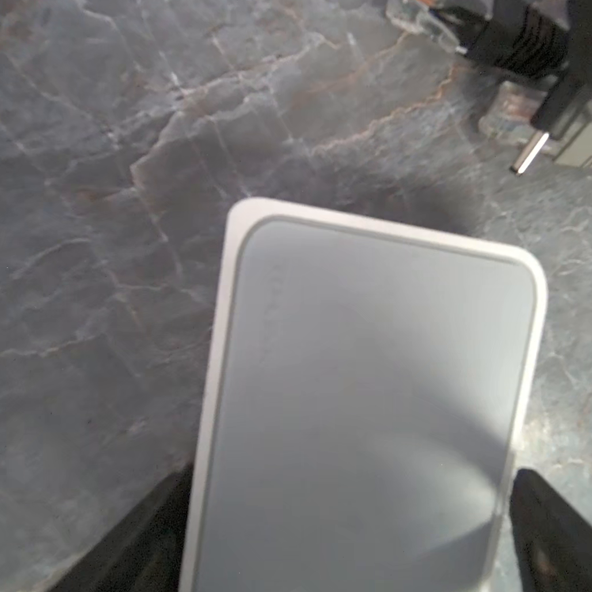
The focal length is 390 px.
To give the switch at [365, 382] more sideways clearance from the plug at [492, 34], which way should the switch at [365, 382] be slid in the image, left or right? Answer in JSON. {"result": "left"}
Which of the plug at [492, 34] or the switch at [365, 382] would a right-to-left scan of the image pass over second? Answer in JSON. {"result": "the switch"}
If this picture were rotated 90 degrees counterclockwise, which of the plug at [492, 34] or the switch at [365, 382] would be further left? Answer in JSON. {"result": "the plug"}
